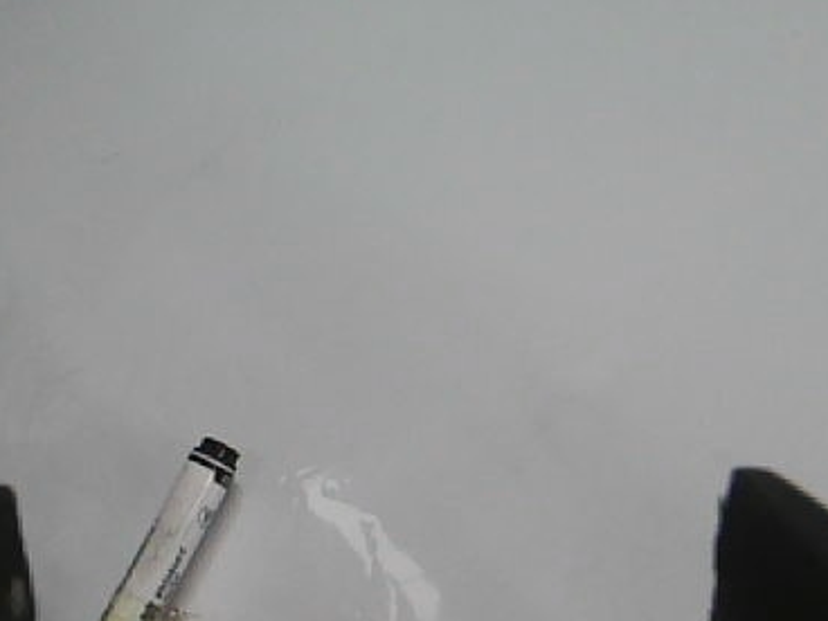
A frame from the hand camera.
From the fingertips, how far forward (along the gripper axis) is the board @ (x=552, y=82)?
28.2 centimeters.
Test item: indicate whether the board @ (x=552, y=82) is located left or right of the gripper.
Right.
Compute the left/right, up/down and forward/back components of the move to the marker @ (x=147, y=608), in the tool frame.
Left 6.6 centimeters, then down 13.8 centimeters, then forward 16.9 centimeters.
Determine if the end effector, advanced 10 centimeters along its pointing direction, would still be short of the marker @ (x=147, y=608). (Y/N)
Y.
